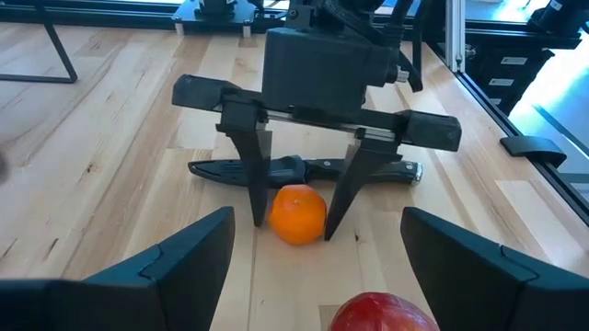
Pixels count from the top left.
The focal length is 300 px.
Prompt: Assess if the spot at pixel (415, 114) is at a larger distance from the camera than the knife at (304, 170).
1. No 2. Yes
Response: 1

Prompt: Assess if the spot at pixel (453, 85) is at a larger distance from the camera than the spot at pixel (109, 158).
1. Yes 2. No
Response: 1

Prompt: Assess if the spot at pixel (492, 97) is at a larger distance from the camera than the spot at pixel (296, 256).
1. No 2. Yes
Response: 2

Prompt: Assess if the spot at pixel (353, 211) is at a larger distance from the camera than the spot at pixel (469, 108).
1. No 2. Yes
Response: 1

